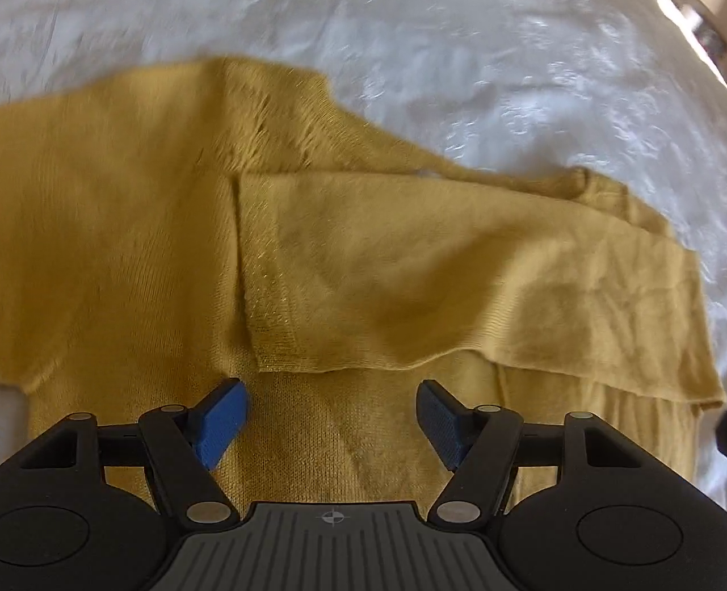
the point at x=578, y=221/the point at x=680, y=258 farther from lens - The point at x=680, y=258.
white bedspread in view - Yes.
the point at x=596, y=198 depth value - 23.8 cm.
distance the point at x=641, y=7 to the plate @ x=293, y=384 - Not in frame.
